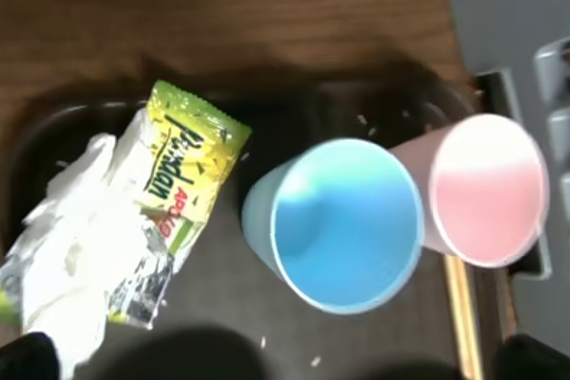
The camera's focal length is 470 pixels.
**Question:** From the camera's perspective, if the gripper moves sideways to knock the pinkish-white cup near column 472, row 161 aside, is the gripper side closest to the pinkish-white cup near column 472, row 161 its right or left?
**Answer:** right

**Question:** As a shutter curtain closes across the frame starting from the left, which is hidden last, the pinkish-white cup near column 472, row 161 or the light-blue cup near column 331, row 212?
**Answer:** the pinkish-white cup

